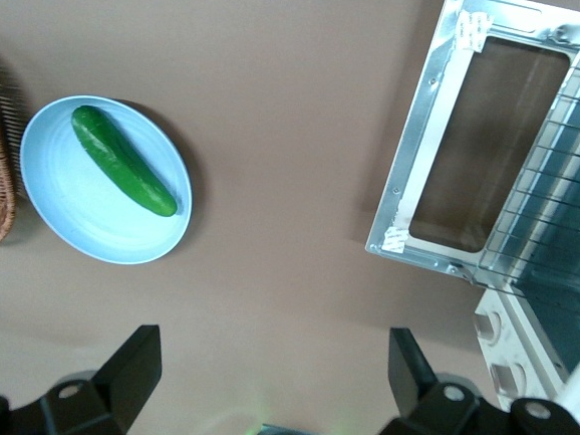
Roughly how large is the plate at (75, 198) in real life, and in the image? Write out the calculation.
Real span ≈ 22.6 cm
Edge pixels: (39, 112), (173, 246)
Span in pixels = √((173 − 39)² + (246 − 112)²) = 190 px
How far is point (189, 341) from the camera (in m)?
0.606
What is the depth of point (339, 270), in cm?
51.9
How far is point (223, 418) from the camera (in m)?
0.668
